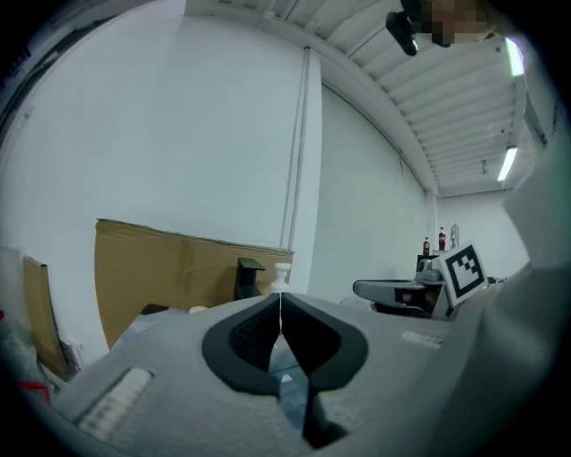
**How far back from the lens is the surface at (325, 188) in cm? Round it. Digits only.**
83

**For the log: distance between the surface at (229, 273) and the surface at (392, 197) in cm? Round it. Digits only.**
181

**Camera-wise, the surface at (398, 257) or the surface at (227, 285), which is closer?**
surface at (227, 285)

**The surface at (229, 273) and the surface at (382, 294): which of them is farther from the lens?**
surface at (229, 273)

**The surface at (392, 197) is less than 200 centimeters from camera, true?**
Yes

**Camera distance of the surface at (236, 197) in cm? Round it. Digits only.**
40

